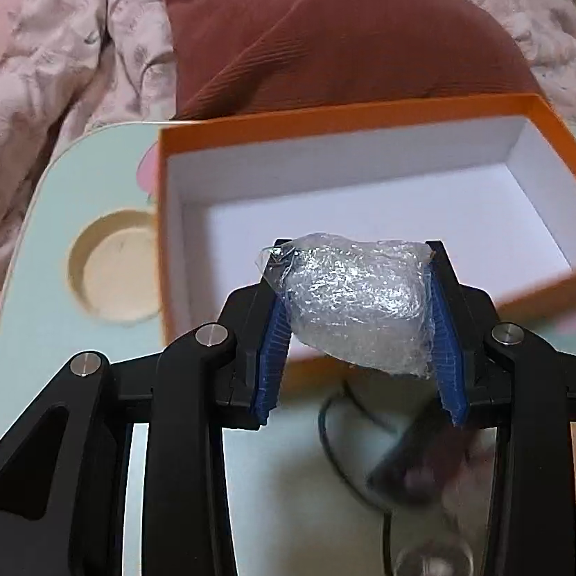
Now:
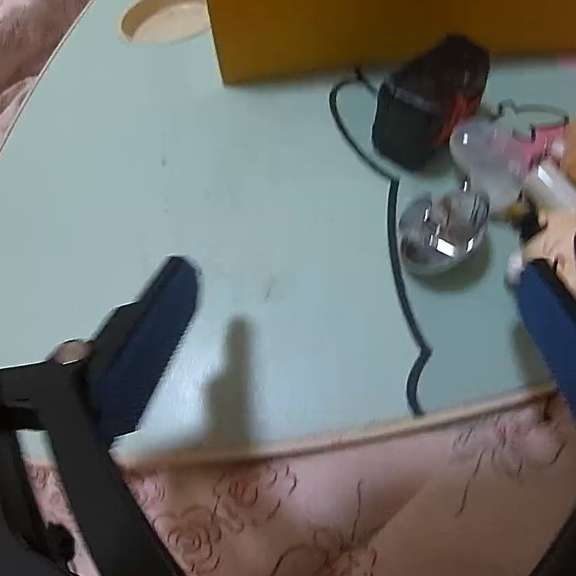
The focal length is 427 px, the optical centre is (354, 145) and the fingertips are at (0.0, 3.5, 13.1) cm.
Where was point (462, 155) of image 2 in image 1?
[451, 505]
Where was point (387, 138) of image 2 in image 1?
[382, 486]
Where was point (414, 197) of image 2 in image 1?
[408, 550]
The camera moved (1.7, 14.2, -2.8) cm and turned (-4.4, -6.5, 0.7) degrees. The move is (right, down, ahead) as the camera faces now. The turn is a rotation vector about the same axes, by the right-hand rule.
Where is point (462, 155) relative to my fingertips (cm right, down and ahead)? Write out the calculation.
Same point in image 1: (451, 505)
Lens distortion: too large to triangulate
Depth ≈ 16.6 cm
Right of the camera = (x - centre x) × depth / focal length = (462 - 354) × 16.6 / 427 = 4.2 cm
Down from the camera = (y - centre y) × depth / focal length = (155 - 145) × 16.6 / 427 = 0.4 cm
From the fingertips = (right, down, depth) - fingertips = (4.2, 0.4, 16.6) - (0.0, 3.5, 13.1) = (4.2, -3.1, 3.5) cm
Is that point where the fingertips would close? no
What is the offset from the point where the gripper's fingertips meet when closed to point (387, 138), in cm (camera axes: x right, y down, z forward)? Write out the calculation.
Same point in image 1: (382, 486)
Lens distortion: too large to triangulate
Depth ≈ 17.6 cm
Right of the camera = (x - centre x) × depth / focal length = (387 - 354) × 17.6 / 427 = 1.4 cm
Down from the camera = (y - centre y) × depth / focal length = (138 - 145) × 17.6 / 427 = -0.3 cm
From the fingertips = (right, down, depth) - fingertips = (1.4, -0.3, 17.6) - (0.0, 3.5, 13.1) = (1.4, -3.8, 4.5) cm
Is that point where the fingertips would close? no
